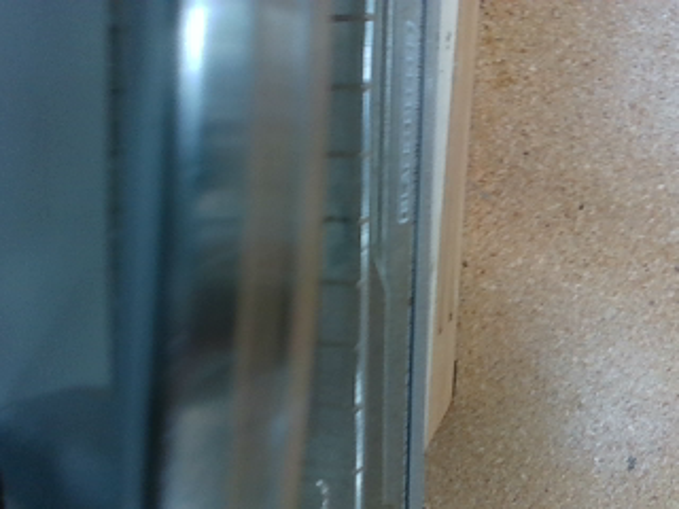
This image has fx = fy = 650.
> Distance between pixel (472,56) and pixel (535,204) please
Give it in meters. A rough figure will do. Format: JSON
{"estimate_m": 0.07}
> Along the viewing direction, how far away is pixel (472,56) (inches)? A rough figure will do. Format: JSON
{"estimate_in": 11}
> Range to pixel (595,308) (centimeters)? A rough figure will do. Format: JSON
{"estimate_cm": 29}
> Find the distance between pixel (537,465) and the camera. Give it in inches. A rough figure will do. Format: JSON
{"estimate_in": 12}
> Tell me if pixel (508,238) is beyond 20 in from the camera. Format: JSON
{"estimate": false}
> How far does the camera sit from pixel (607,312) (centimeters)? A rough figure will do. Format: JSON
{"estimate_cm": 29}
